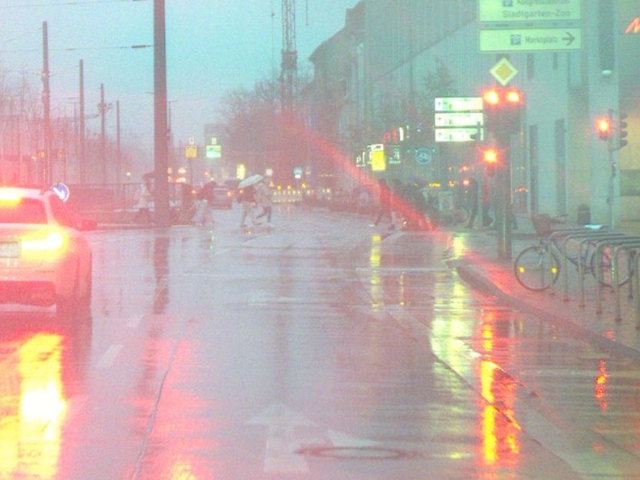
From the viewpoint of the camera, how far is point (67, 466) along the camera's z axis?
2892 cm

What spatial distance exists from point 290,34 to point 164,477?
23.3 metres

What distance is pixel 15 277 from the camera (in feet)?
95.0

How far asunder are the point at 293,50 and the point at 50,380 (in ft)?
75.5

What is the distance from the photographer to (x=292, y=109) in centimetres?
5129

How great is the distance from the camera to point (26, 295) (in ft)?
95.1

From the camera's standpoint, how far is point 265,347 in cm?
5124

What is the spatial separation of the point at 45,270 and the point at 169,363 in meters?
1.70

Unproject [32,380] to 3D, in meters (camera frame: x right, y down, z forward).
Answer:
(-3.15, 1.53, 29.04)

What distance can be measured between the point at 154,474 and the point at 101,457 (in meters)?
0.63

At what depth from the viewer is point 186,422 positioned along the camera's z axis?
29132mm

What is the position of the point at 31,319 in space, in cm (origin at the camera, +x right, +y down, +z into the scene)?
(-317, 87, 2903)

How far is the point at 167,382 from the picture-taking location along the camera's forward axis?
29.2 m

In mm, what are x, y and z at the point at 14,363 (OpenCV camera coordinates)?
(-3353, 1355, 29045)

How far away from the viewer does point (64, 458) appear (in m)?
28.9

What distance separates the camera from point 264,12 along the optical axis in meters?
51.2

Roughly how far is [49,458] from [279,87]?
2302cm
